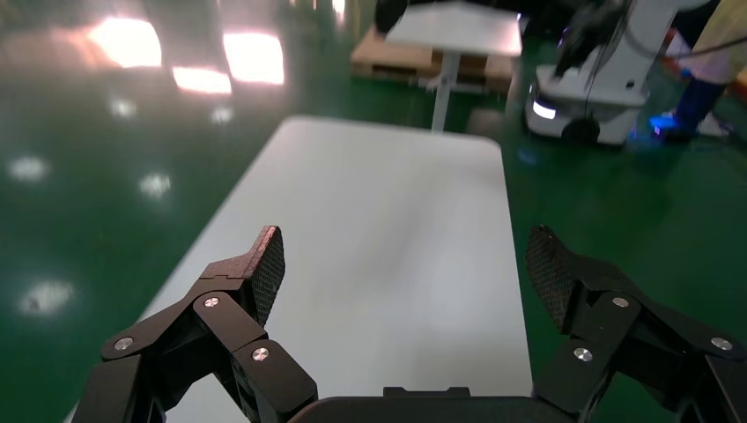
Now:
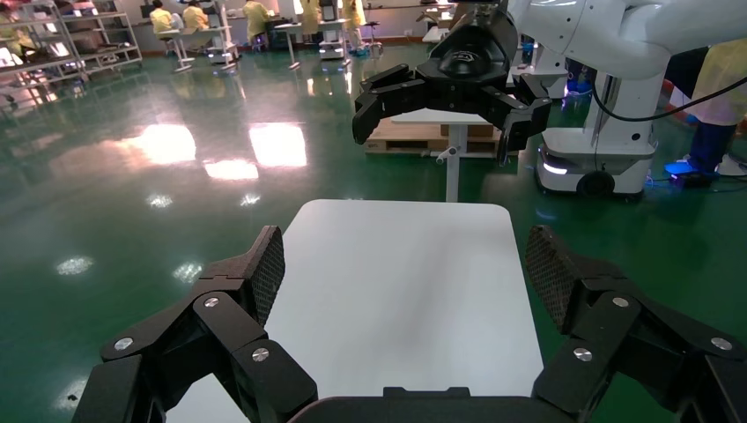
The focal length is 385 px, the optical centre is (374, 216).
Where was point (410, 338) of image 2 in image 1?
[388, 273]
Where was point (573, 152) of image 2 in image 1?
[564, 95]
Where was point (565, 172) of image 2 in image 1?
[553, 115]
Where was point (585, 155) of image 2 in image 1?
[576, 100]
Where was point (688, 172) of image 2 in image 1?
[671, 127]
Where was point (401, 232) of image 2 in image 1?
[386, 163]
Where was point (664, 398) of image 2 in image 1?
on the gripper
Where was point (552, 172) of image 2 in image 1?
[540, 114]
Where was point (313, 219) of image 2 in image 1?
[291, 142]
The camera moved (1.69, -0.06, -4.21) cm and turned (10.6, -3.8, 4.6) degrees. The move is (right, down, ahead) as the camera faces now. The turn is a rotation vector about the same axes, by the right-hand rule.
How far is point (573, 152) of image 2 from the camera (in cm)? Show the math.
Same point in image 1: (564, 95)
Lens distortion: small
With the camera's turn undone = (564, 95) rotated by (-10.6, 3.8, -4.6) degrees = (580, 151)
Shift in x = 580 − 573 = 7 px, too small to triangulate
Depth ≈ 191.4 cm
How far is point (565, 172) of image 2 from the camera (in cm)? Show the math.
Same point in image 1: (553, 115)
Lens distortion: small
With the camera's turn undone = (553, 115) rotated by (-10.6, 3.8, -4.6) degrees = (572, 171)
Shift in x = 572 − 565 = 7 px, too small to triangulate
Depth ≈ 200.8 cm
